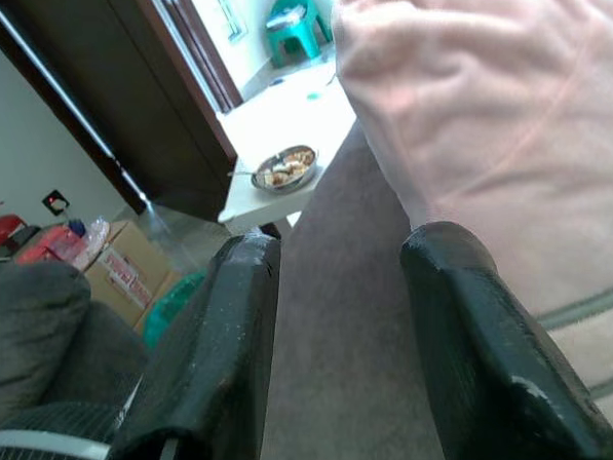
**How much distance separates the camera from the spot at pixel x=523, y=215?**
About 181 mm.

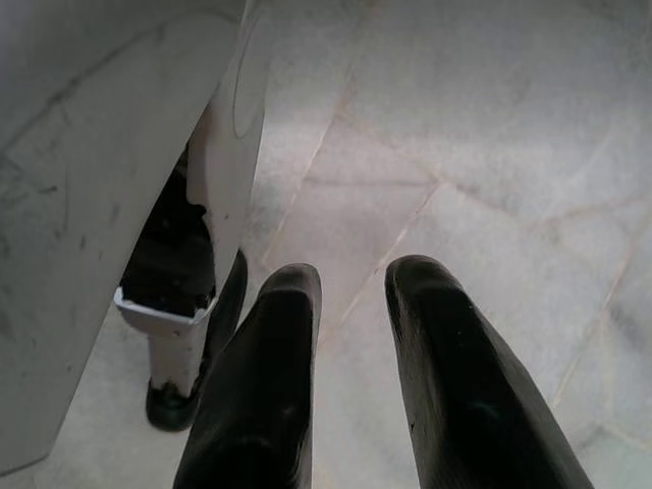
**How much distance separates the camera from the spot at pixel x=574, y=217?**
About 526 mm.

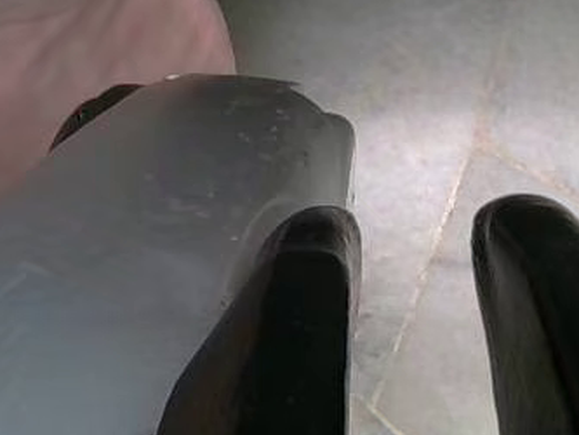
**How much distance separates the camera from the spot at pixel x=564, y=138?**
About 485 mm.

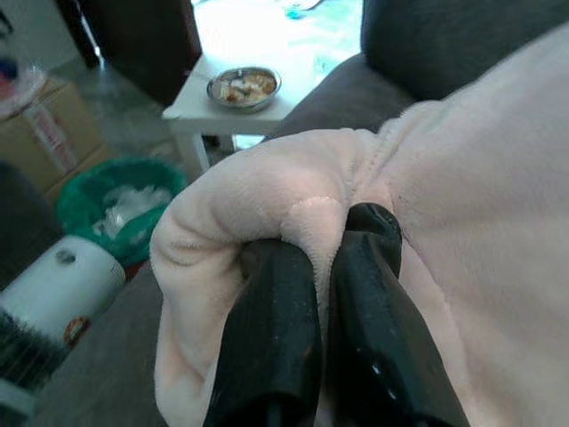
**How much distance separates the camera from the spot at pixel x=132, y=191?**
About 863 mm.

